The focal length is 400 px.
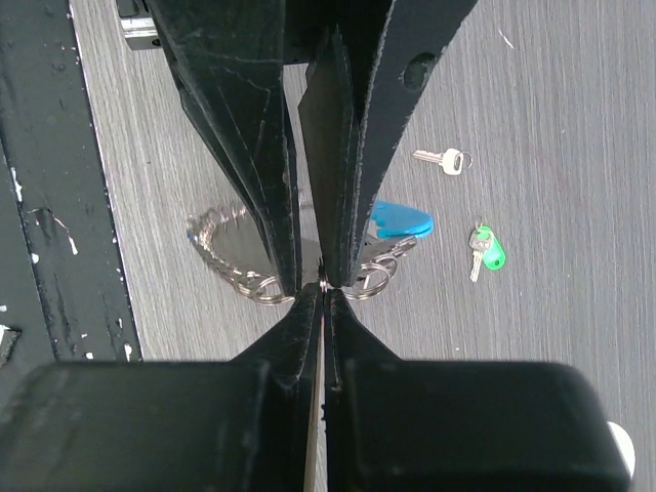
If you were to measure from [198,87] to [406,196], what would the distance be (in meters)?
0.31

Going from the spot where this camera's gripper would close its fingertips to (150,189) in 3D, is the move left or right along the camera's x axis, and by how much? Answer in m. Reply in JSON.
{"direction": "left", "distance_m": 0.139}

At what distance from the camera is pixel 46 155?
294 millimetres

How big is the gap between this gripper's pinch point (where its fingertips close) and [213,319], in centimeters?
21.8

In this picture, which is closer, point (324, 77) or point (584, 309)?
point (324, 77)

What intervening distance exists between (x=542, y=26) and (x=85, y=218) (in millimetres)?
453

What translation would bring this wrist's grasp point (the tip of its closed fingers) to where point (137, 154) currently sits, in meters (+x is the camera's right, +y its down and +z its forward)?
(-0.147, -0.089, 0.162)

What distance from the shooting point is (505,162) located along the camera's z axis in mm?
398

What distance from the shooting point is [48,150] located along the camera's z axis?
0.966ft

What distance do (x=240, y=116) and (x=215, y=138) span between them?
0.187 feet

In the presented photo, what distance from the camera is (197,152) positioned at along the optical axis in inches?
12.68

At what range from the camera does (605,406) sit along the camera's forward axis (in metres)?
0.47

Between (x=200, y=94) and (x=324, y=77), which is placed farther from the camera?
(x=324, y=77)

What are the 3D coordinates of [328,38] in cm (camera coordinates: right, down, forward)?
(0.0, -5.0, 9.7)

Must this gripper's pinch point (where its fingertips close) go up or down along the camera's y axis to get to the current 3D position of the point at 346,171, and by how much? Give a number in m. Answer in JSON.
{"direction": "up", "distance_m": 0.037}

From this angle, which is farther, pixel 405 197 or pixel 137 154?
pixel 405 197

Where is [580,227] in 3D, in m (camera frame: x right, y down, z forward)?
(0.272, -0.020, 0.432)

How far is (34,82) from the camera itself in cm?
28.7

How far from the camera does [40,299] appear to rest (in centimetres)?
30.3

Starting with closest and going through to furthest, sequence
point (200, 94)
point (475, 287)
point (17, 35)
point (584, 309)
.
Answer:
1. point (200, 94)
2. point (17, 35)
3. point (475, 287)
4. point (584, 309)

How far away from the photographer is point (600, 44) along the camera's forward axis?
413 mm

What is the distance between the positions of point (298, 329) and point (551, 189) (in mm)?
406

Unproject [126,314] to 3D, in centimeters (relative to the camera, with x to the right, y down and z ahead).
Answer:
(-16.4, 5.5, 32.2)

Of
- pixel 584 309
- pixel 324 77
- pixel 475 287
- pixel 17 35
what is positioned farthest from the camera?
pixel 584 309

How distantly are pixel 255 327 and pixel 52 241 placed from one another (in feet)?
0.56

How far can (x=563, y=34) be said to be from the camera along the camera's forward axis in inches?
15.74

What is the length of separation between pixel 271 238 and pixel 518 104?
0.37 meters
